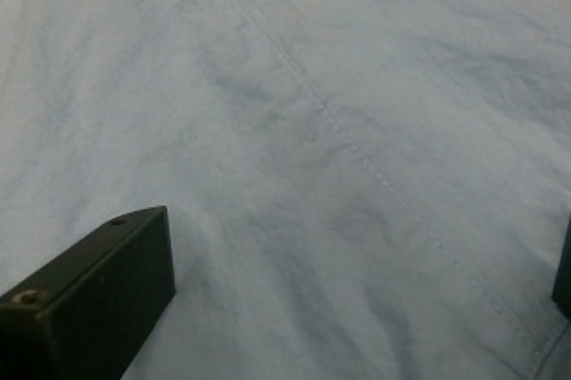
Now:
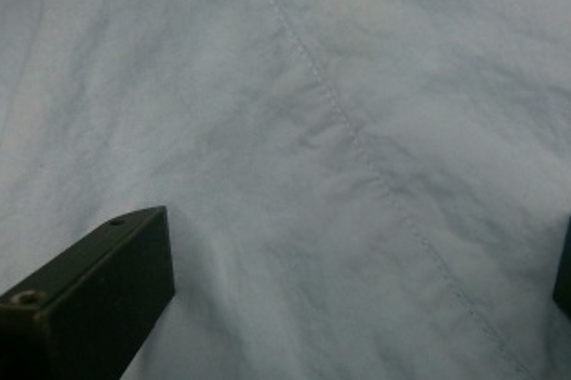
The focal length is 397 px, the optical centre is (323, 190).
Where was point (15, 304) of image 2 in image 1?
on the gripper
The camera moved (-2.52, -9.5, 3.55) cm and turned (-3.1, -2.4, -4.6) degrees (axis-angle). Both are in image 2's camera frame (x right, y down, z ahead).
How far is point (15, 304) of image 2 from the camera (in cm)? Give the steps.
Match in image 1: it moves with the camera, so can't triangulate
Depth ~ 5.2 cm
